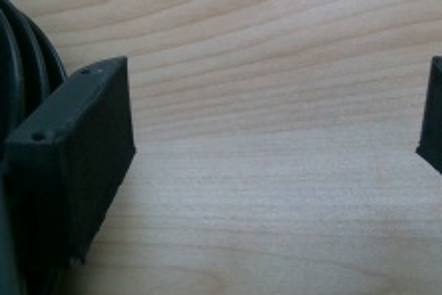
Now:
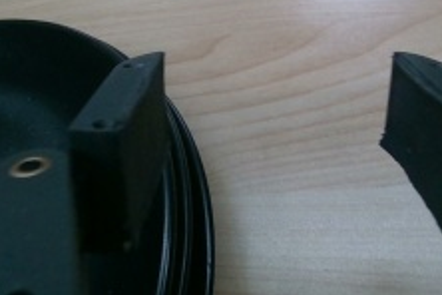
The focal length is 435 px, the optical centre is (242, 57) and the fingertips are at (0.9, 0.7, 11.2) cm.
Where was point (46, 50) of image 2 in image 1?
out of view
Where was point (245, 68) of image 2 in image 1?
[148, 14]
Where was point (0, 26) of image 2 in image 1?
out of view
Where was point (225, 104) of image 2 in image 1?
[123, 51]
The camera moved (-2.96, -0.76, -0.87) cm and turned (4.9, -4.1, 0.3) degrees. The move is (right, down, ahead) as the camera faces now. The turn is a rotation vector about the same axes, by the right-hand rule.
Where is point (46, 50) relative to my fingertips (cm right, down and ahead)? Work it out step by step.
Match in image 1: out of view, so can't triangulate
Depth by eye ≈ 19.0 cm
Right of the camera = (x - centre x) * depth / focal length = (46 - 242) * 19.0 / 435 = -8.6 cm
Down from the camera = (y - centre y) * depth / focal length = (50 - 57) * 19.0 / 435 = -0.3 cm
From the fingertips = (right, down, depth) - fingertips = (-8.6, -0.3, 19.0) - (0.9, 0.7, 11.2) = (-9.5, -1.0, 7.8) cm
Is that point where the fingertips would close? no
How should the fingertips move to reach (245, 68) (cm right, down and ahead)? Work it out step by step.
Match in image 1: (148, 14)
Lens distortion: small
Without the rotation = (148, 14) rotated by (-4.9, 4.1, -0.3) degrees = (180, 52)
Parallax in x = 180 - 245 = -65 px
Pixels from centre = 180 - 242 = -62 px
Depth = (focal length * move right - pixels from centre * move ahead) / parallax = (435 * (-2.96) - (-62) * (-0.87)) / (-65) = (-1287.6 - 53.94) / (-65) = -1341.54 / (-65) = 20.6 cm
Right of the camera = (x - centre x) * depth / focal length = (245 - 242) * 20.6 / 435 = 0.1 cm
Down from the camera = (y - centre y) * depth / focal length = (68 - 57) * 20.6 / 435 = 0.5 cm
From the fingertips = (right, down, depth) - fingertips = (0.1, 0.5, 20.6) - (0.9, 0.7, 11.2) = (-0.8, -0.2, 9.4) cm
Is that point where the fingertips would close? no
